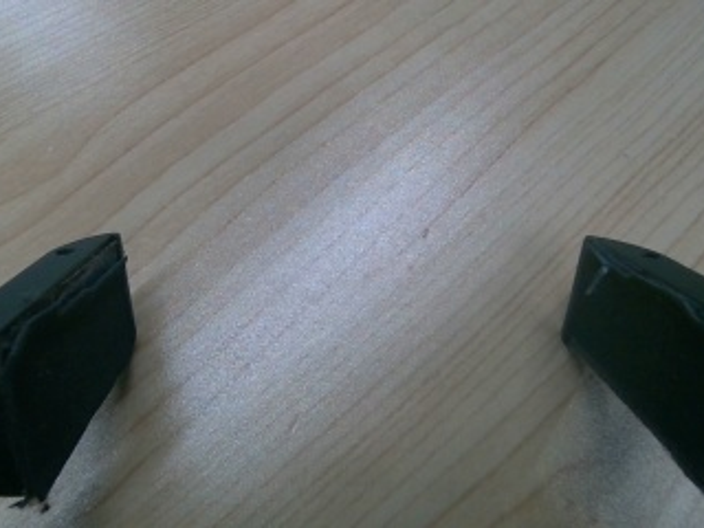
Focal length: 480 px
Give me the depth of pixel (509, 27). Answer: Roughly 13.9 cm.
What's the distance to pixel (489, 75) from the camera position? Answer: About 13.1 cm from the camera.
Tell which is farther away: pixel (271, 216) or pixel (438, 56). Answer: Pixel (438, 56) is deeper.
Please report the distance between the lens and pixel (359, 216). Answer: 11.1 cm.
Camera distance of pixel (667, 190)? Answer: I'd say 12.1 cm.
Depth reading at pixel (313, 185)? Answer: It's 11.3 cm away.
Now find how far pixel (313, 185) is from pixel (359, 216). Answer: Roughly 1.3 cm in a straight line.
